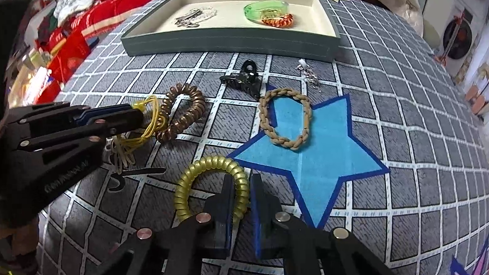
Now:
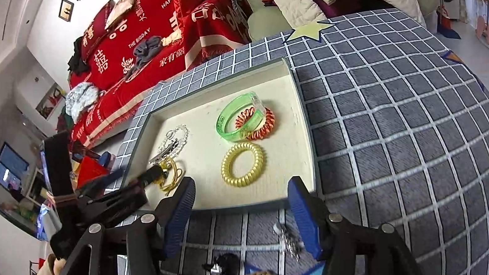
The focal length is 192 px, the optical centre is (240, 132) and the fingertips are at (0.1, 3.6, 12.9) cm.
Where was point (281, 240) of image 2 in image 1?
[303, 75]
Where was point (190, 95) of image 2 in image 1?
out of view
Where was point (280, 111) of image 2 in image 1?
[299, 21]
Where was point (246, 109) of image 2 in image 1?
[274, 9]
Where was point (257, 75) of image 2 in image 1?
out of view
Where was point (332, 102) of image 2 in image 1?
[348, 38]
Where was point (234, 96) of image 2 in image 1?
[263, 3]
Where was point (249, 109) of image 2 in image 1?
[278, 9]
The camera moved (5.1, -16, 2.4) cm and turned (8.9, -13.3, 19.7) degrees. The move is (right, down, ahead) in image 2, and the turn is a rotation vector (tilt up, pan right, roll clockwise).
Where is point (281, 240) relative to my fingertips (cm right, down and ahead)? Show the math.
In image 1: (303, 75)
Lens distortion: too large to triangulate
Depth by eye ≈ 15.7 cm
Right of the camera ≈ 3.8 cm
Down from the camera ≈ 10.2 cm
From the fingertips = (right, down, depth) − fingertips = (3.8, 10.2, 15.7) − (0.1, 3.6, 12.9) = (3.7, 6.6, 2.8) cm
Would closing now pinch that exact spot? no
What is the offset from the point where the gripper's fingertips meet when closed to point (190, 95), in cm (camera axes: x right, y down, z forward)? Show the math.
In image 1: out of view, so can't triangulate
Depth by eye ≈ 33.7 cm
Right of the camera ≈ -9.2 cm
Down from the camera ≈ -6.8 cm
From the fingertips = (right, down, depth) − fingertips = (-9.2, -6.8, 33.7) − (0.1, 3.6, 12.9) = (-9.3, -10.4, 20.8) cm
Would closing now pinch that exact spot? no
